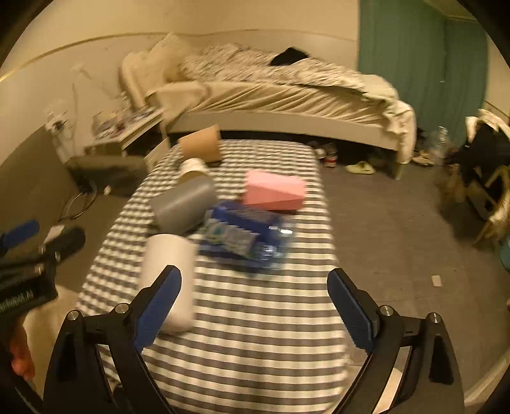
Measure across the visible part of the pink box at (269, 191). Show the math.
True size: about 9.2 cm
Endpoints: (245, 187), (304, 197)
Size in the image = sqrt((304 - 245)^2 + (197 - 187)^2) = 60 px
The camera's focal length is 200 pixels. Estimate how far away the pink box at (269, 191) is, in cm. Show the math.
Distance from the camera = focal length * true size / size in the image = 200 * 9.2 / 60 = 30.7 cm
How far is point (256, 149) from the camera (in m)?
0.48
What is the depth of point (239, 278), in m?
0.25
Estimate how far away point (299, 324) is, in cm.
20.2
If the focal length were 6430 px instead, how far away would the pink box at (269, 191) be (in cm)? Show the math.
Distance from the camera = focal length * true size / size in the image = 6430 * 9.2 / 60 = 985.9 cm
